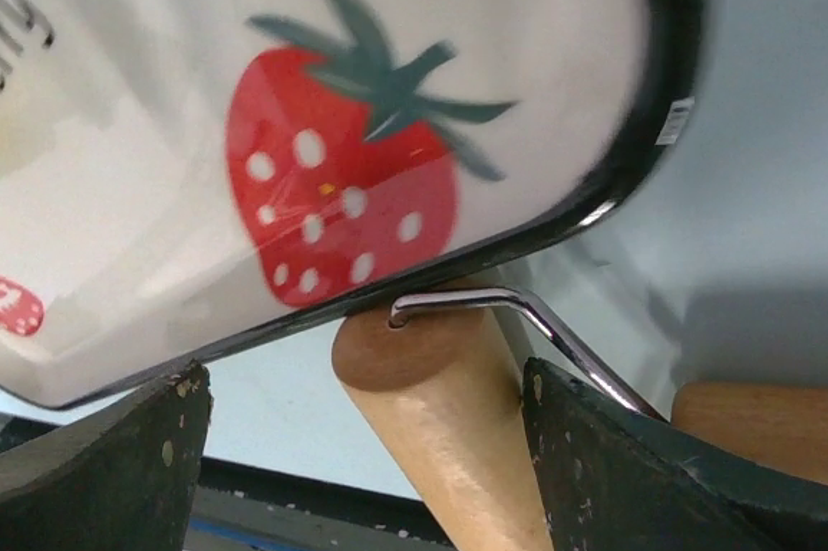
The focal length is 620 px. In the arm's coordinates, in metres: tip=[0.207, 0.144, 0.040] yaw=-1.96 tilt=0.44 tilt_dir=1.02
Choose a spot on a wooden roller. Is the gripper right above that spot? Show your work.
Wooden roller: at (426, 375)
Going straight down, the gripper lands at: (364, 370)
Gap right in the picture ≈ 0.018 m
Gap up in the picture ≈ 0.017 m
Picture right, in the arm's axes = (cos(yaw), sin(yaw)) = (cos(-1.96), sin(-1.96)) = (-0.379, -0.925)
Picture up, in the arm's axes = (-sin(yaw), cos(yaw)) = (0.925, -0.379)
Move = gap right * picture right + gap up * picture up = 0.018 * (-0.379, -0.925) + 0.017 * (0.925, -0.379) = (0.009, -0.023) m
Goal = tip + move = (0.207, 0.144) + (0.009, -0.023) = (0.216, 0.121) m
Length of the move = sqrt(0.009^2 + (-0.023)^2) = 0.025 m
Lined up (within 0.02 m)? 0.025 >= 0.02, so no
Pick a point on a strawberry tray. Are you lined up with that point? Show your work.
Strawberry tray: at (283, 132)
Going straight down, the gripper lands at: (364, 370)
Gap right in the picture ≈ -0.031 m
Gap up in the picture ≈ 0.044 m
Picture right, in the arm's axes = (cos(yaw), sin(yaw)) = (cos(-1.96), sin(-1.96)) = (-0.379, -0.925)
Picture up, in the arm's axes = (-sin(yaw), cos(yaw)) = (0.925, -0.379)
Move = gap right * picture right + gap up * picture up = -0.031 * (-0.379, -0.925) + 0.044 * (0.925, -0.379) = (0.052, 0.012) m
Goal = tip + move = (0.207, 0.144) + (0.052, 0.012) = (0.259, 0.156) m
Length of the move = sqrt(0.052^2 + 0.012^2) = 0.053 m
Lined up (within 0.02 m)? 0.053 >= 0.02, so no
